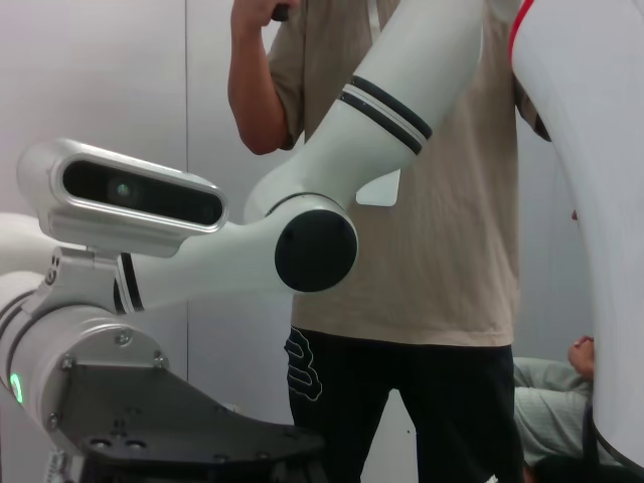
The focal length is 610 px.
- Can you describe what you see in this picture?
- A white robot arm with a silver camera mounted on it is in front of a standing person in a tan shirt and black bottoms, with part of another person seated behind.
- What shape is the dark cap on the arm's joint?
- Round, like a disc
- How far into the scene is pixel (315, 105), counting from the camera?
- The estimated depth of pixel (315, 105) from the camera is 92.7 cm.
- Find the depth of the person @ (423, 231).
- The estimated depth of the person @ (423, 231) from the camera is 86.1 cm.
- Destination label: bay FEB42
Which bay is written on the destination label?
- The label says bay FEB42.
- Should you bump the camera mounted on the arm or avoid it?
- Avoid
